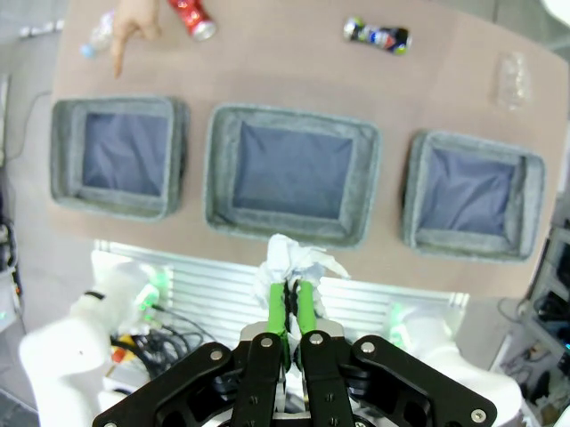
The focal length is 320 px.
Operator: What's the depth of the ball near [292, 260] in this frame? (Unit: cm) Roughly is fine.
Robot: 15 cm.
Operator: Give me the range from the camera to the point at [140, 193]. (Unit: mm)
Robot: The depth is 625 mm.
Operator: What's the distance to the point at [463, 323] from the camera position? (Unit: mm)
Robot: The depth is 1608 mm.
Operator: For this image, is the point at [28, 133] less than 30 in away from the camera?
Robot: No.
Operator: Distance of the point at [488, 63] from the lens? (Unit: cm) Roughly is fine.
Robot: I'd estimate 52 cm.
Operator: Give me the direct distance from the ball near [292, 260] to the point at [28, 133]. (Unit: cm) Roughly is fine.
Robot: approx 212 cm
